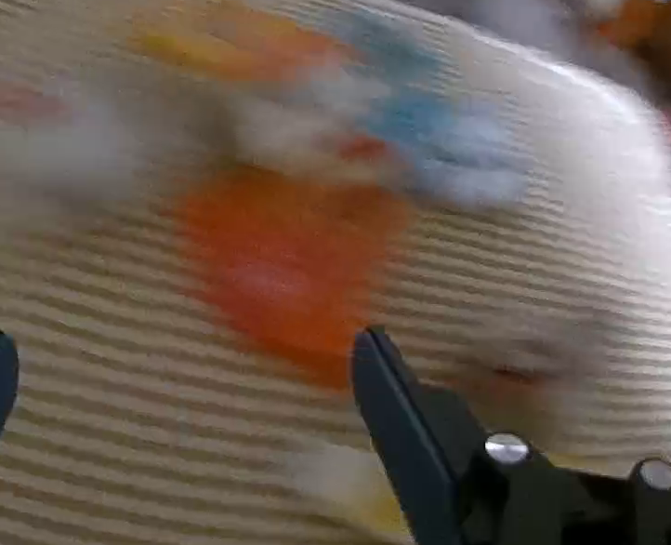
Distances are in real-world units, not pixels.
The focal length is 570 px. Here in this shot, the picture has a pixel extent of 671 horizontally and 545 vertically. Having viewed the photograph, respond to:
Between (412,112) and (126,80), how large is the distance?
0.174m

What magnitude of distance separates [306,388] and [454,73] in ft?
0.877

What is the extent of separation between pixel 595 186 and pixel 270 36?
257 mm

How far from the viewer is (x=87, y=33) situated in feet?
0.976

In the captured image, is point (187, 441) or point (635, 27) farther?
point (635, 27)

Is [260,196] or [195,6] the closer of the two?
[260,196]

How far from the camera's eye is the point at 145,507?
19.4 cm

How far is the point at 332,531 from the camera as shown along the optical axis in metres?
0.216

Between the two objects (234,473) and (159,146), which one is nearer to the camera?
(234,473)

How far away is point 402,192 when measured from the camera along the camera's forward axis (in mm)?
318

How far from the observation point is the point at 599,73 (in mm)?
504

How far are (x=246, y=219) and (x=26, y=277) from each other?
107mm

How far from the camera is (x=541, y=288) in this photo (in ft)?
1.054

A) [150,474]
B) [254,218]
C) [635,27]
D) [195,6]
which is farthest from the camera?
[635,27]

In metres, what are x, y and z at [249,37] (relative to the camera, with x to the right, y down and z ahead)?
(-0.051, -0.148, 0.338)

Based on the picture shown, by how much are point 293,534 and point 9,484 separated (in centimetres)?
10.9

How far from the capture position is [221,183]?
277 millimetres

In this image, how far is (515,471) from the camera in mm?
82

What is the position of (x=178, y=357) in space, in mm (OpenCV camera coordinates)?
(-63, 36, 227)

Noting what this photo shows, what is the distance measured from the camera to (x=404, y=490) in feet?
0.308

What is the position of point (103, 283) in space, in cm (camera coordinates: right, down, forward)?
(-9.8, 0.6, 23.0)

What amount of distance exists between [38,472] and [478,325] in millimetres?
215

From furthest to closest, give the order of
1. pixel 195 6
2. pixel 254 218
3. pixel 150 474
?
pixel 195 6 → pixel 254 218 → pixel 150 474
